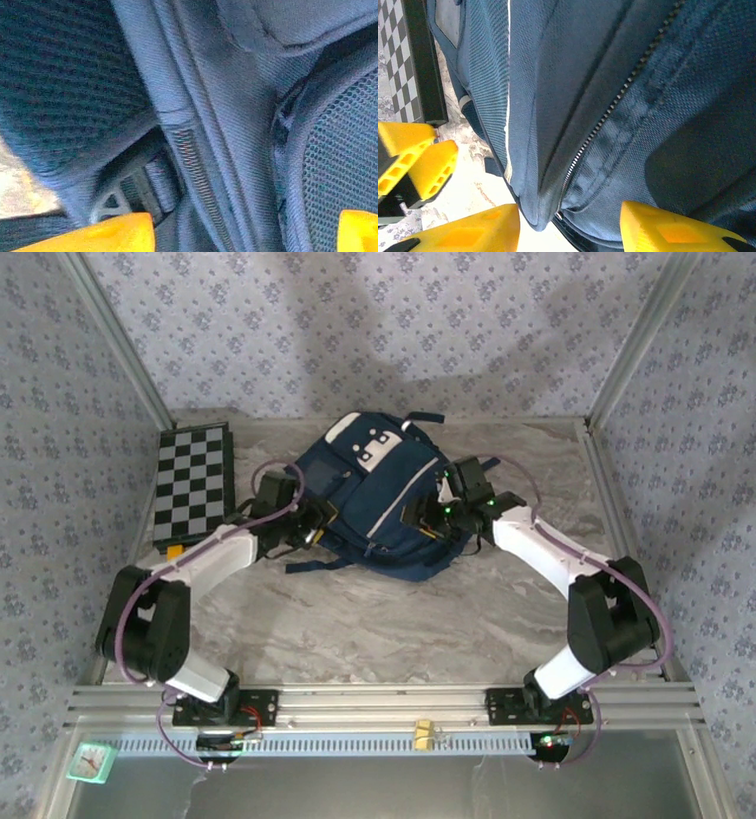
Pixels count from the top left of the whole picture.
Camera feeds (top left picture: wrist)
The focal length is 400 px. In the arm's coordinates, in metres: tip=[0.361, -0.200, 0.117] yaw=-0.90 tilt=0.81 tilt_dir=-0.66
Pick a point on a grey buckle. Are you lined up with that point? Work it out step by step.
Grey buckle: at (138, 191)
Where the gripper would land if lowered straight down: (122, 158)
Offset right in the image ≈ 0.005 m
Offset up in the image ≈ -0.014 m
Image right, in the arm's axes = (cos(yaw), sin(yaw)) = (cos(-0.90), sin(-0.90)) = (0.622, -0.783)
Image up, in the arm's axes = (-sin(yaw), cos(yaw)) = (0.783, 0.622)
Move = offset right × image right + offset up × image up = 0.005 × (0.622, -0.783) + (-0.014) × (0.783, 0.622) = (-0.008, -0.013) m
Goal = tip + move = (0.361, -0.200) + (-0.008, -0.013) = (0.353, -0.213) m
Distance to move = √((-0.008)² + (-0.013)²) = 0.015 m
Lined up (within 0.02 m)? 0.015 < 0.02, so yes
